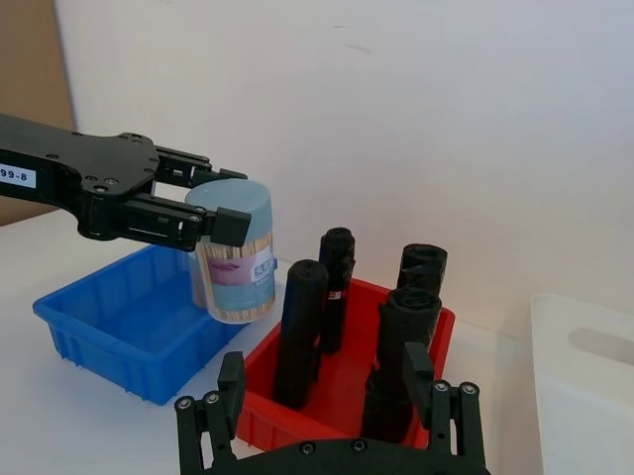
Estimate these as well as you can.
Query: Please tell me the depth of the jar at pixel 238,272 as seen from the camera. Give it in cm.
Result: 22.9 cm
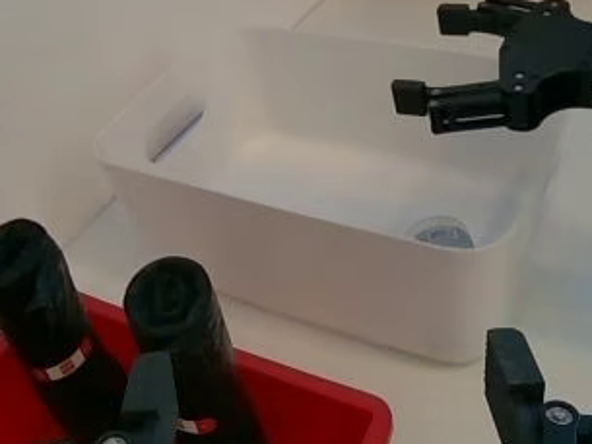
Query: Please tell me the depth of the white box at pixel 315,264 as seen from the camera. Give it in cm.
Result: 47.8 cm
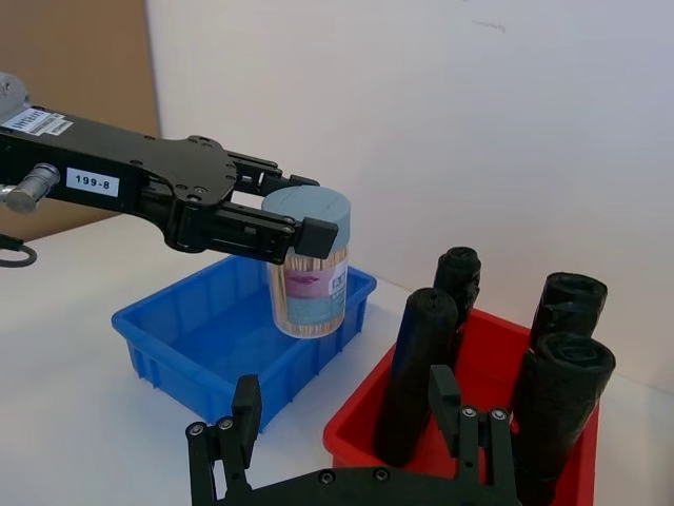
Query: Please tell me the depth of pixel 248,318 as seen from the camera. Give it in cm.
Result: 52.8 cm
